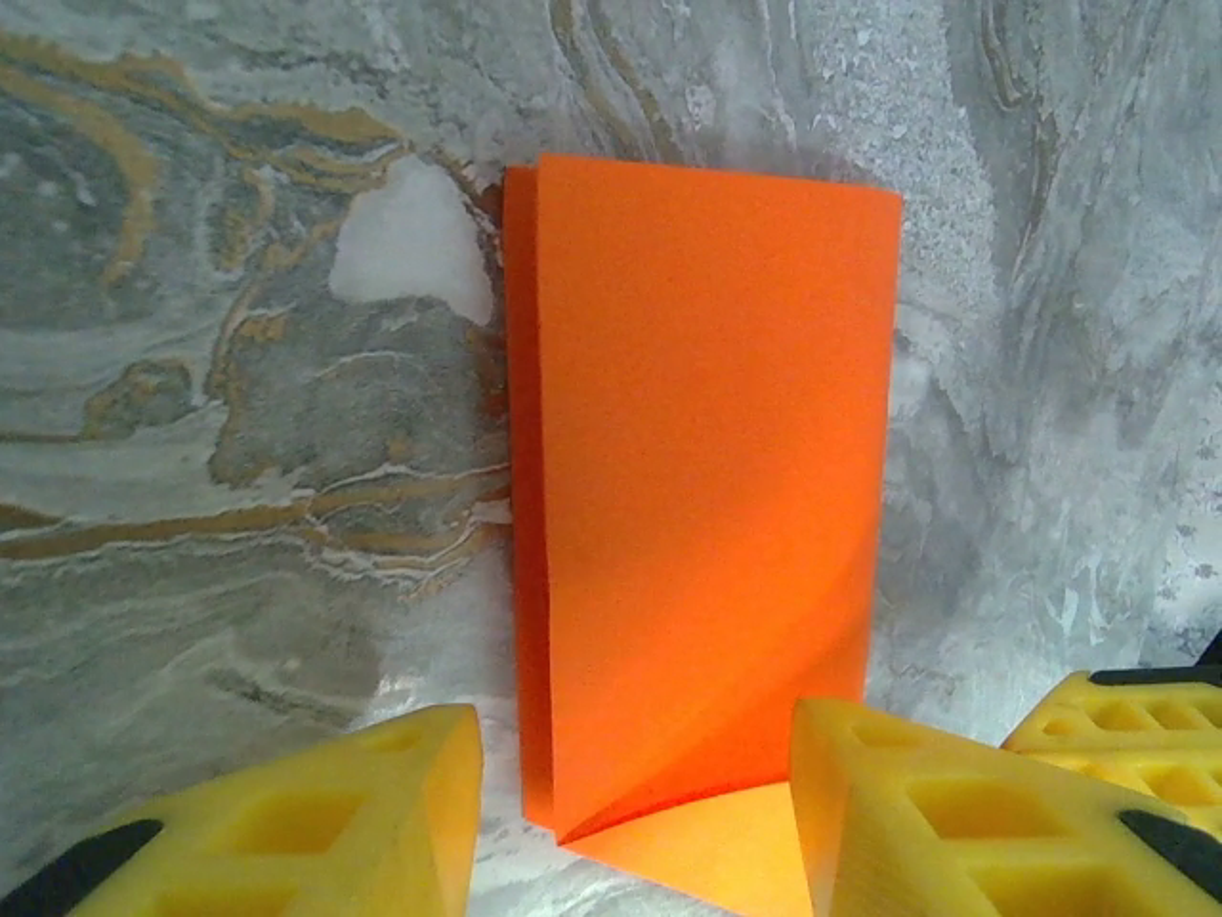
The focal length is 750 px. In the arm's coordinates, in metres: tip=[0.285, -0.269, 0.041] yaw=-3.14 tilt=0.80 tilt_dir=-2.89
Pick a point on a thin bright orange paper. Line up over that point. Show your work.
Thin bright orange paper: at (701, 314)
Going straight down, the gripper lands at: (510, 666)
Error right in the picture ≈ 0.032 m
Error up in the picture ≈ 0.049 m
Picture right, in the arm's axes = (cos(yaw), sin(yaw)) = (cos(-3.14), sin(-3.14)) = (-1.000, -0.002)
Picture up, in the arm's axes = (-sin(yaw), cos(yaw)) = (0.002, -1.000)
Move = error right × picture right + error up × picture up = 0.032 × (-1.000, -0.002) + 0.049 × (0.002, -1.000) = (-0.032, -0.049) m
Goal = tip + move = (0.285, -0.269) + (-0.032, -0.049) = (0.253, -0.318) m
Distance to move = √((-0.032)² + (-0.049)²) = 0.059 m
Already lined up (within 0.02 m)? 0.059 ≥ 0.02, so no
